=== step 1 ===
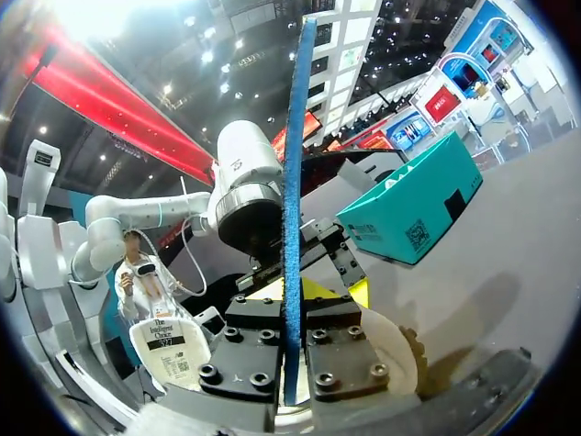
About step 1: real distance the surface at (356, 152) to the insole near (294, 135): 285 cm
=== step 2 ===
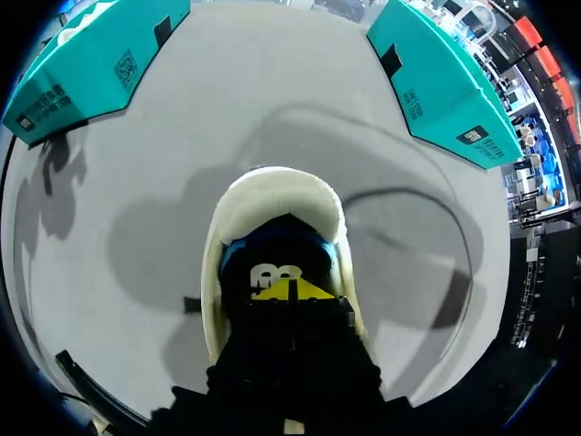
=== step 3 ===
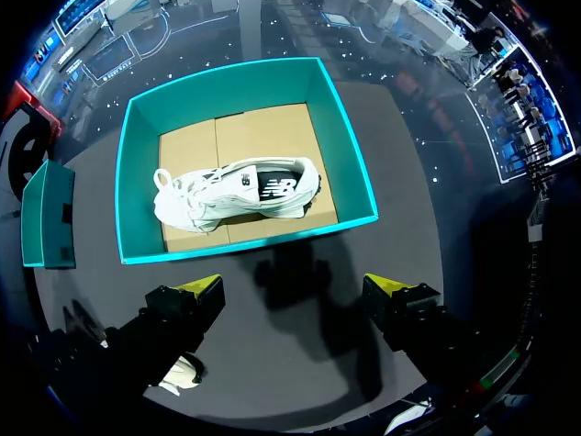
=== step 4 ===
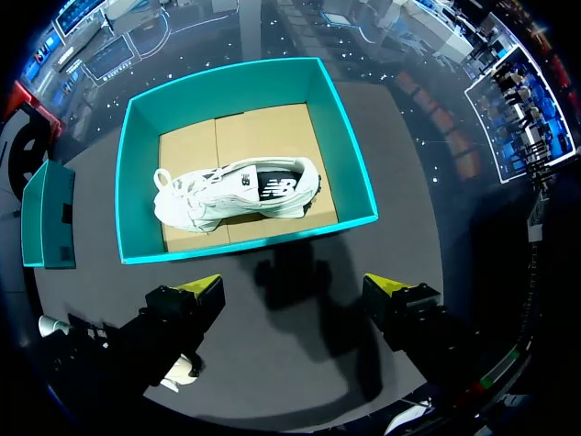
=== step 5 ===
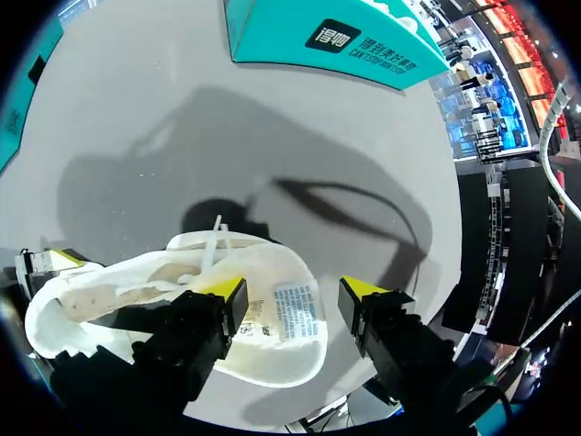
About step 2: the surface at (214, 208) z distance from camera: 17 cm
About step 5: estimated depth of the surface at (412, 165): 32 cm
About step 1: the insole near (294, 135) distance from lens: 8 cm
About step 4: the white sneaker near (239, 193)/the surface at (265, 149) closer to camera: the white sneaker near (239, 193)
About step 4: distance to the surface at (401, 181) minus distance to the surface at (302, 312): 6 cm
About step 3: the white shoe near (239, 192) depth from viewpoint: 26 cm
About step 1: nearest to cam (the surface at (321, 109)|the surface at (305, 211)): the surface at (305, 211)
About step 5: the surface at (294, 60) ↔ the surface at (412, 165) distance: 29 cm
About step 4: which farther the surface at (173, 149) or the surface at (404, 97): the surface at (404, 97)
